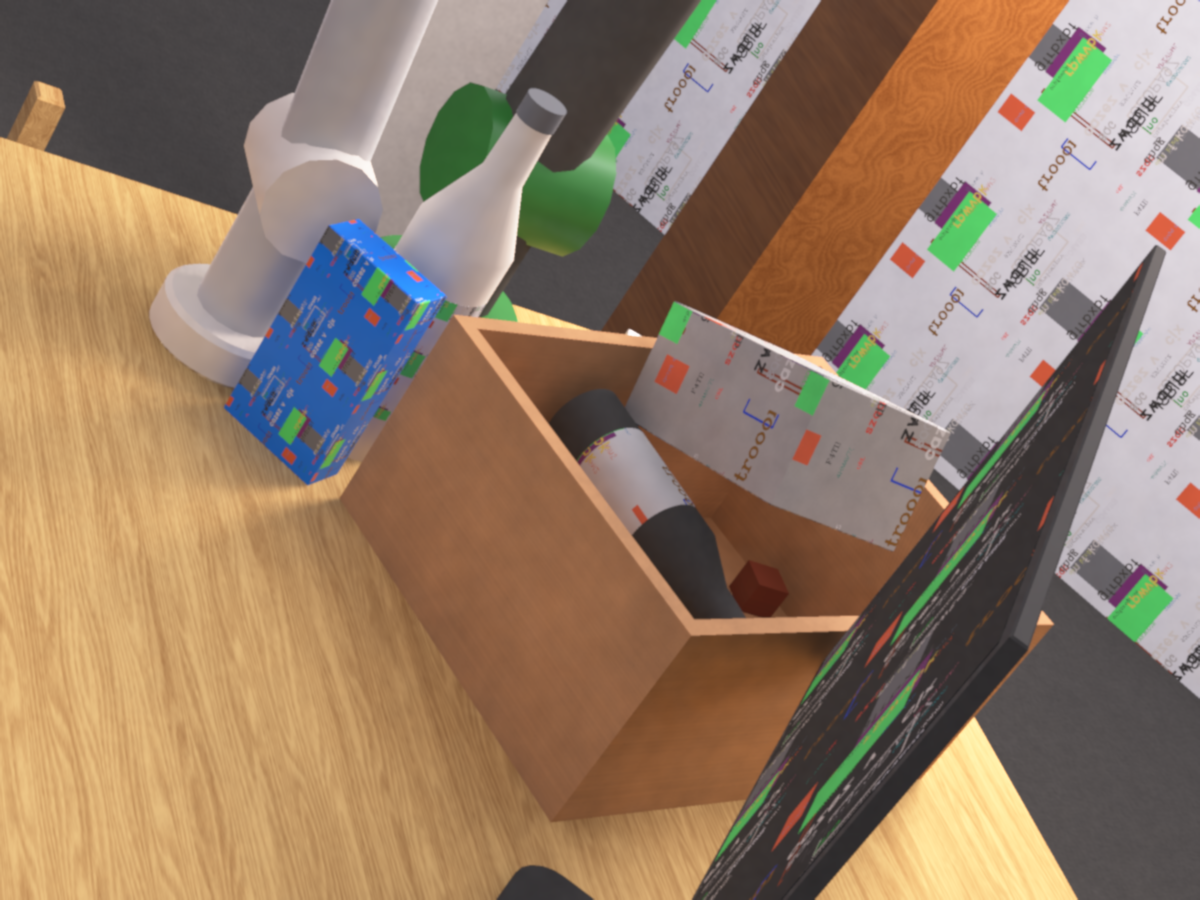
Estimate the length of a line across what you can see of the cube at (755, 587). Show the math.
Physical size: about 4.1 cm
Edges: (738, 574), (779, 605)
Apparent size = sqrt((779 - 738)^2 + (605 - 574)^2) = 51 px
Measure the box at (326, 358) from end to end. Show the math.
Physical size: about 17.2 cm
Edges: (270, 450), (394, 250)
Apparent size = sqrt((394 - 270)^2 + (450 - 250)^2) = 235 px
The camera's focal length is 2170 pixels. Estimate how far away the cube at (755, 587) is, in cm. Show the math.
Depth = focal length * physical size / apparent size = 2170 * 4.1 / 51 = 174.5 cm
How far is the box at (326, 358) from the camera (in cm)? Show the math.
Depth = focal length * physical size / apparent size = 2170 * 17.2 / 235 = 158.8 cm
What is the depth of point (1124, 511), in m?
4.201
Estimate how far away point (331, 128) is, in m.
1.482
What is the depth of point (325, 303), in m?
1.485
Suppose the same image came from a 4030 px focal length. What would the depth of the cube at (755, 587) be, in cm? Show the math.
Depth = focal length * physical size / apparent size = 4030 * 4.1 / 51 = 324.0 cm
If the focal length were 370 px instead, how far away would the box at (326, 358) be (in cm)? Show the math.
Depth = focal length * physical size / apparent size = 370 * 17.2 / 235 = 27.1 cm
